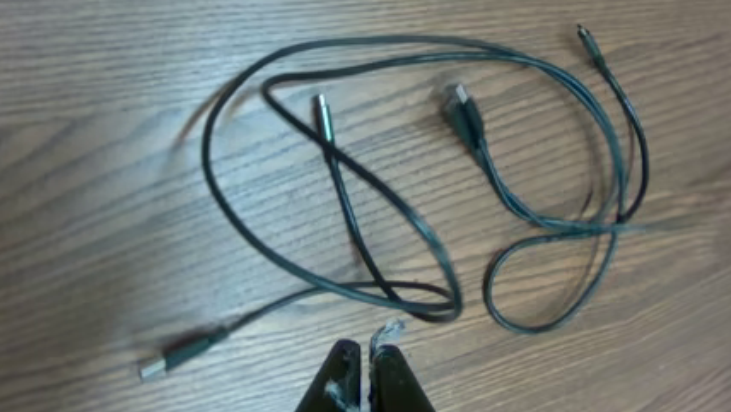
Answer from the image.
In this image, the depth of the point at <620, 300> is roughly 43.6 cm.
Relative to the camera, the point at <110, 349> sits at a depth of 30.4 cm.
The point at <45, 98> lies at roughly 28.5 cm from the camera.
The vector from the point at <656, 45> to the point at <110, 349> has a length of 44.7 cm.
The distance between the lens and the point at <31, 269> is 28.8 cm.
